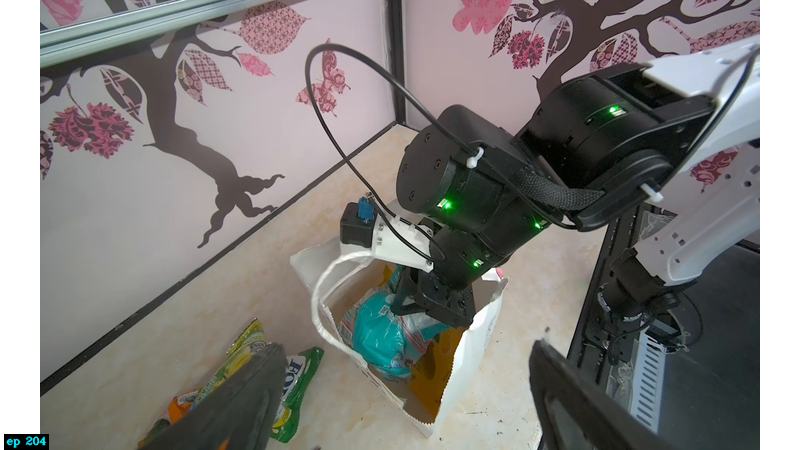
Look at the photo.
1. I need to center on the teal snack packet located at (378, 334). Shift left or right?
Left
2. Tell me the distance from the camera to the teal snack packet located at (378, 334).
29.3 centimeters
